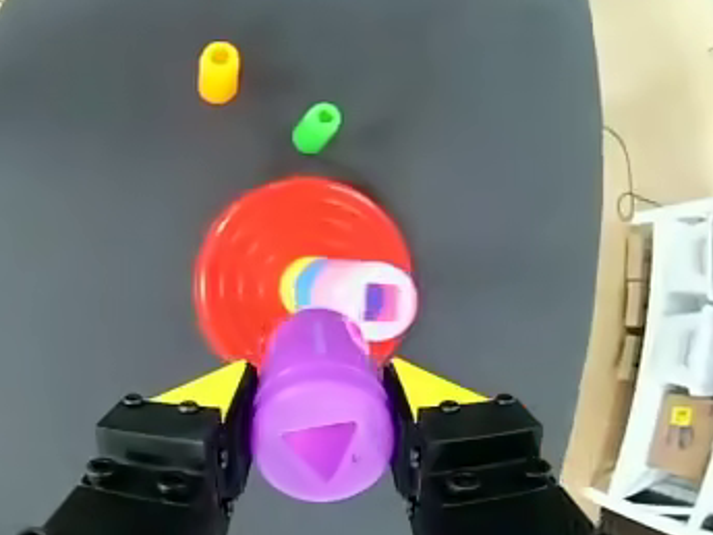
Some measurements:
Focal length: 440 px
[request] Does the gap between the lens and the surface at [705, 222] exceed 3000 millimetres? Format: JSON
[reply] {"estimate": false}
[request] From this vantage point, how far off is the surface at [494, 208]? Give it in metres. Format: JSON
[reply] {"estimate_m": 0.411}
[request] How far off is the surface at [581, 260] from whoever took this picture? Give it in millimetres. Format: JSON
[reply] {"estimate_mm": 452}
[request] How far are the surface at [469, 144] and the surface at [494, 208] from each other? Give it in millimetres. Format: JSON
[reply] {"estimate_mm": 67}
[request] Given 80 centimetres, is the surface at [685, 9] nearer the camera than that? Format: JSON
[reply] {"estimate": false}
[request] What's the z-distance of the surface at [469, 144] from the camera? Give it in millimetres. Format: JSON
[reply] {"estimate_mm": 404}
